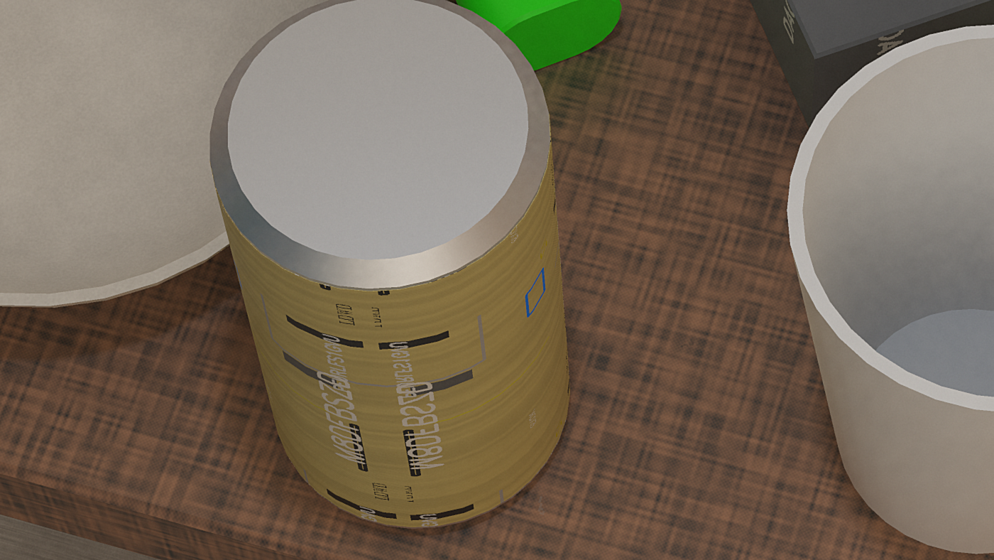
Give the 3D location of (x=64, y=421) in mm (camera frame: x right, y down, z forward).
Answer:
(-97, 32, 778)

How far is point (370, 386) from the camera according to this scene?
0.694 metres

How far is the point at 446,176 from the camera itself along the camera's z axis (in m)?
0.662

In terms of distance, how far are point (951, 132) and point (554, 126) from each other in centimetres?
11.8

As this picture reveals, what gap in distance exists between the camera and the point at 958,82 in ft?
2.320

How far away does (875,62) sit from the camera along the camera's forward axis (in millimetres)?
695

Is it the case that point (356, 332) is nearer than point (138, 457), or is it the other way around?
point (356, 332)

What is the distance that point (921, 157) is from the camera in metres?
0.725

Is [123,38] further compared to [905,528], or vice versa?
[123,38]

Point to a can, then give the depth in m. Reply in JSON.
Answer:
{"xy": [398, 254], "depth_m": 0.654}

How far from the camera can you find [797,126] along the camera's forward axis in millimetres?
803

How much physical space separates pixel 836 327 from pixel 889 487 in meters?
0.072

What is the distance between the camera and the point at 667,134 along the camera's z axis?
804 millimetres

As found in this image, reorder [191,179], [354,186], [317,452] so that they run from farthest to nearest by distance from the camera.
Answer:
1. [191,179]
2. [317,452]
3. [354,186]

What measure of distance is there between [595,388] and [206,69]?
0.122 m

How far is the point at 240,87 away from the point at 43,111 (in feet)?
0.487

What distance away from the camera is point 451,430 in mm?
715

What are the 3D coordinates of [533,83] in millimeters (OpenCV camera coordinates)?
(7, -38, 673)
